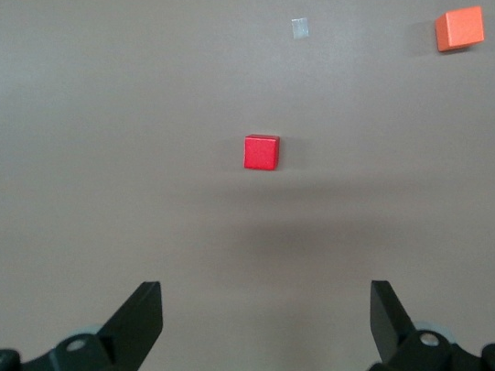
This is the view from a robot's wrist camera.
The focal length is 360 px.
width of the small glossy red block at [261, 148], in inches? 2.0
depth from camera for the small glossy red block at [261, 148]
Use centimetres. 54.2
